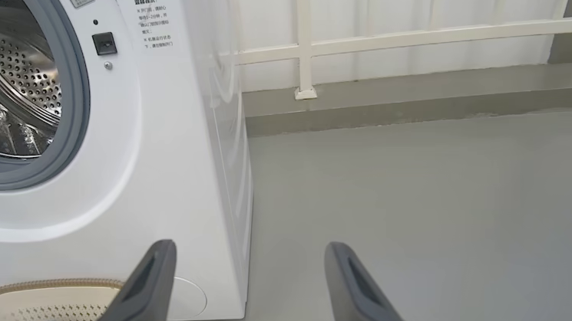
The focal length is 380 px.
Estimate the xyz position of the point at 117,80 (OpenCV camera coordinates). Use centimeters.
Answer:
(-18.0, -8.7, 39.4)

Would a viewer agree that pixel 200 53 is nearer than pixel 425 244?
Yes

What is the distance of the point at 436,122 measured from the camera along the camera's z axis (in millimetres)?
1173

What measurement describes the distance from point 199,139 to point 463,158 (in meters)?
0.785

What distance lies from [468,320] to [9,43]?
0.853 m

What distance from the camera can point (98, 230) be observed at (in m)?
0.473

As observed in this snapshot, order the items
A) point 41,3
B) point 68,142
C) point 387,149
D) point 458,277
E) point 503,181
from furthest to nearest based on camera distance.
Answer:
point 387,149
point 503,181
point 458,277
point 68,142
point 41,3

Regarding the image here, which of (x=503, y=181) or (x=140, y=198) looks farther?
(x=503, y=181)

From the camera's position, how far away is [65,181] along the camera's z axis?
1.498 feet

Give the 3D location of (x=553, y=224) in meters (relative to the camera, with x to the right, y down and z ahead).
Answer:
(0.494, 0.119, 0.753)

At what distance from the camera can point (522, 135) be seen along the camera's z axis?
1.062 m

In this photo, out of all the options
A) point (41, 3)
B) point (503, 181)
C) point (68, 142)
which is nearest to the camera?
point (41, 3)

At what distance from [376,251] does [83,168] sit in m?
0.526

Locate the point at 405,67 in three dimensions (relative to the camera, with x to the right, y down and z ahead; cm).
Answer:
(38.0, -29.8, 130.3)

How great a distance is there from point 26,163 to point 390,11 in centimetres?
103.8

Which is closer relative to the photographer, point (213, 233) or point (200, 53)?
point (200, 53)

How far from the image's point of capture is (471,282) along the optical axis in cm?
64.3

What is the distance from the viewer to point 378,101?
1173 millimetres

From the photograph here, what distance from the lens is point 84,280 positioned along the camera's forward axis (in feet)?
1.699

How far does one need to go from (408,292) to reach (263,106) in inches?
28.30

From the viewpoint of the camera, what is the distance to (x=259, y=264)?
70.4cm

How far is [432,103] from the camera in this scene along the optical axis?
3.848 feet

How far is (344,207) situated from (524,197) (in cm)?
36.2
